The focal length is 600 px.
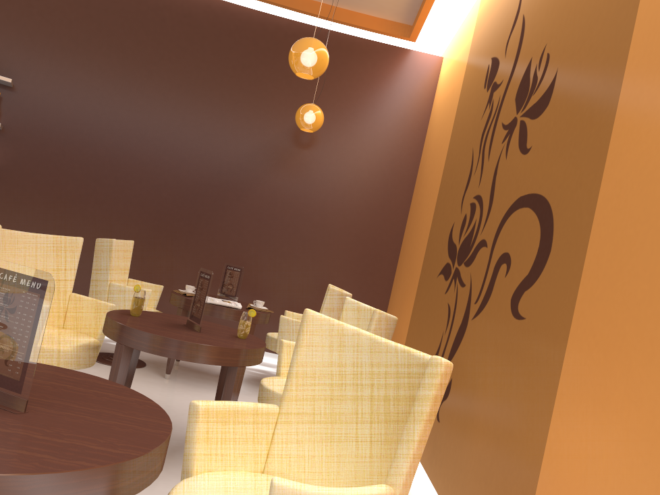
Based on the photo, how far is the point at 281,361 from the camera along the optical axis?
3646 mm

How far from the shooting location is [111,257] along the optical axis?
4.74 meters

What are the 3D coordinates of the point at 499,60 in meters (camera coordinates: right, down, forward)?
(1.16, -1.29, 4.12)

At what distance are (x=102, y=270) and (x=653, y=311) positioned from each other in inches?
163

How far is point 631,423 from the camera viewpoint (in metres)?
1.64

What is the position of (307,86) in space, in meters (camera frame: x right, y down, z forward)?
(-0.25, -1.81, 6.74)

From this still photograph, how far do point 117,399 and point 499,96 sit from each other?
3.11 meters

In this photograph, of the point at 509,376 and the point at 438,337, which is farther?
the point at 438,337

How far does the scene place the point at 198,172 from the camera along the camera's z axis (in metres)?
6.58

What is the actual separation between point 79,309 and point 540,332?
8.69 ft

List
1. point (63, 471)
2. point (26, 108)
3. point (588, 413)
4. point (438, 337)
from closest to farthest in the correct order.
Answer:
point (63, 471)
point (588, 413)
point (438, 337)
point (26, 108)

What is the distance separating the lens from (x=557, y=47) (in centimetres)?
296

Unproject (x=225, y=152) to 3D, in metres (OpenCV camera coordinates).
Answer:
(-1.16, -1.06, 6.62)

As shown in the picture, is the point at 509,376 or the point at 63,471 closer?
the point at 63,471

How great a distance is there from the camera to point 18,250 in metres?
3.42

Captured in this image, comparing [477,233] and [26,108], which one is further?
[26,108]

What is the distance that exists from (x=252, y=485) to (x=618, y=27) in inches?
83.7

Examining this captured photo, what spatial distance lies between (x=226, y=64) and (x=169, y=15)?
79 cm

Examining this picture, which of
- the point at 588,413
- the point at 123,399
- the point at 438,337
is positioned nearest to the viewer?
the point at 123,399

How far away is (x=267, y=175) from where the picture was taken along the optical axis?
6682 mm

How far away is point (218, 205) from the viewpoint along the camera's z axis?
21.7ft

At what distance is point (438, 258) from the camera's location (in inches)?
182

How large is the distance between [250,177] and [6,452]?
18.4 feet
